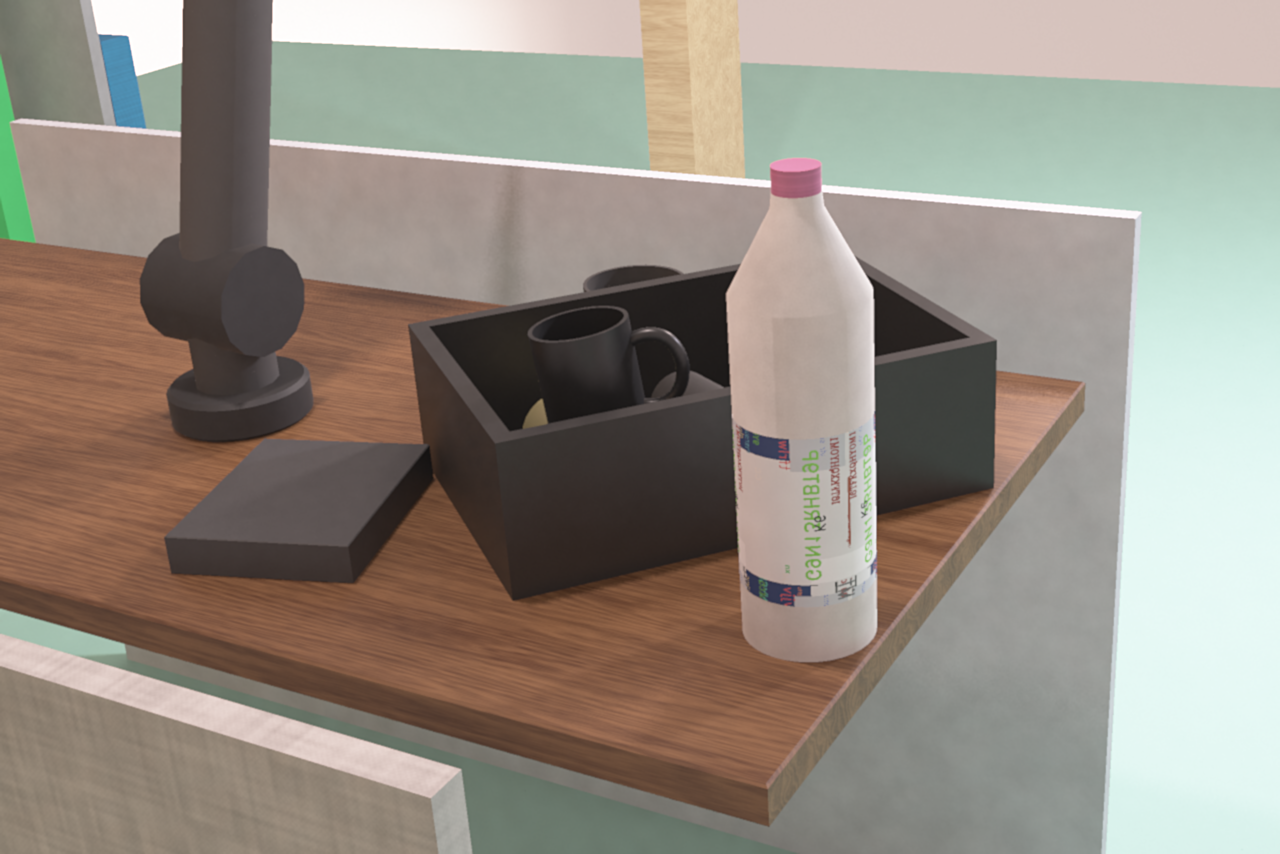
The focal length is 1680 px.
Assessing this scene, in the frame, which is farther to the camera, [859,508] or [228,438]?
[228,438]

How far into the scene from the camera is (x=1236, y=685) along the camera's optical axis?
2.224 metres

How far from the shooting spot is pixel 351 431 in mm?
1455

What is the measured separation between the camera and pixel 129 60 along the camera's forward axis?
4.095 meters

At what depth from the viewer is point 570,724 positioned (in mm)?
1019

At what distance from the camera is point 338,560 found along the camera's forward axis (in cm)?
119.5

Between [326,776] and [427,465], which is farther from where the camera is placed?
[427,465]

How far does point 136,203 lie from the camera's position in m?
2.098

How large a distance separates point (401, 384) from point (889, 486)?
0.515 m

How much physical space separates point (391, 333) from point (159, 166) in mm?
555

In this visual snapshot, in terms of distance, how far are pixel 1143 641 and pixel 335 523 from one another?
1.465m

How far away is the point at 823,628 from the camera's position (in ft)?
3.464

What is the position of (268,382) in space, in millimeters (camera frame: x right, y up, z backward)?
(-325, 39, -1473)

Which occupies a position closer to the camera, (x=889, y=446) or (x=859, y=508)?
(x=859, y=508)

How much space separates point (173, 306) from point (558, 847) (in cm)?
88.9

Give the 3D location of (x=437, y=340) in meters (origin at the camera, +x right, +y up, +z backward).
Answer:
(-0.157, 0.067, -1.302)

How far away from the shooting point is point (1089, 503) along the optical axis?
1.608 meters

